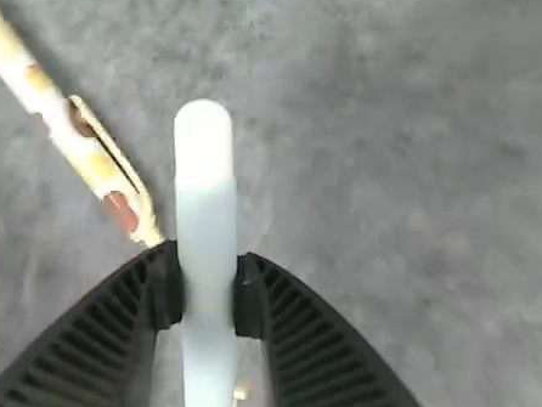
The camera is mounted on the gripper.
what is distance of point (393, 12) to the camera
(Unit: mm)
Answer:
Somewhere near 175 mm.
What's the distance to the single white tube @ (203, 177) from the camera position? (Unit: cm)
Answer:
Its depth is about 11.0 cm.
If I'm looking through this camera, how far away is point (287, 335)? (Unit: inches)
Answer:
Somewhere near 4.1 in.
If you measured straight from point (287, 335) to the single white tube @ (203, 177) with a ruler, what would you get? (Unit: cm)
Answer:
The distance is about 3.5 cm.
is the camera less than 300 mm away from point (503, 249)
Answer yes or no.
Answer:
Yes.
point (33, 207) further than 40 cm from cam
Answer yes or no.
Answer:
No.
